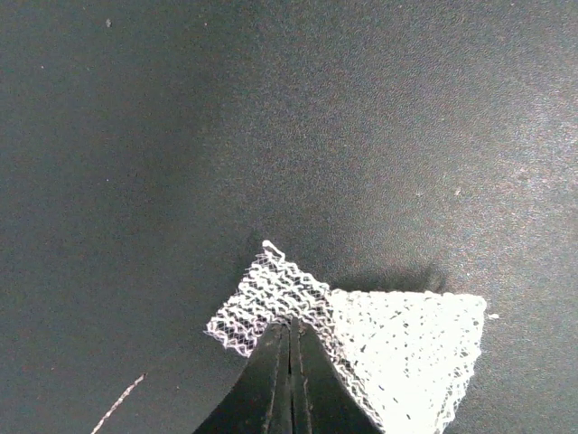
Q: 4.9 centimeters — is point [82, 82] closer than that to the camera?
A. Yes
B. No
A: B. No
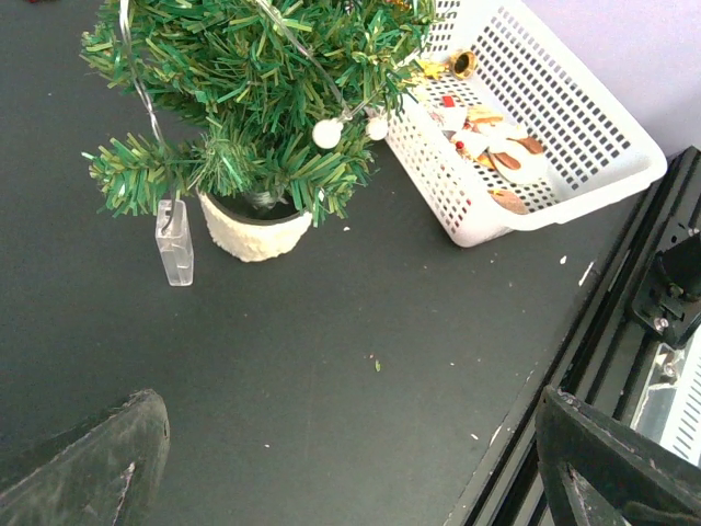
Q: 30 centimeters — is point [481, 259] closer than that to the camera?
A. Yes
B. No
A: B. No
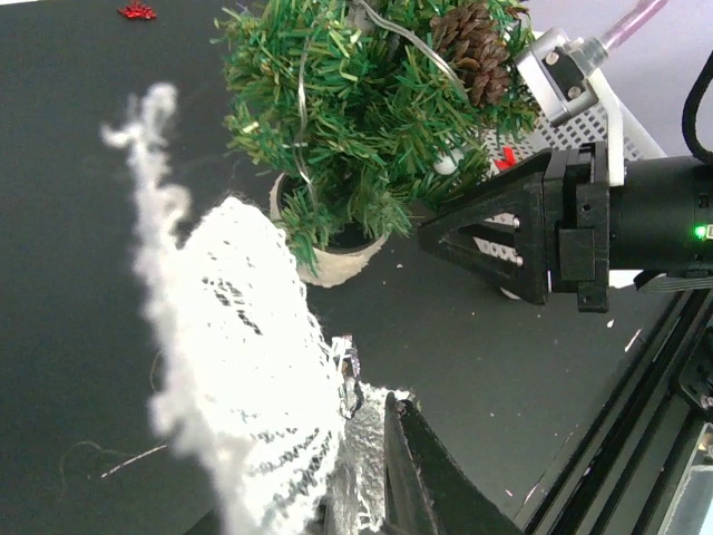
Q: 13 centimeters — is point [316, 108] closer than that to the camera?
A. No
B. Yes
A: A. No
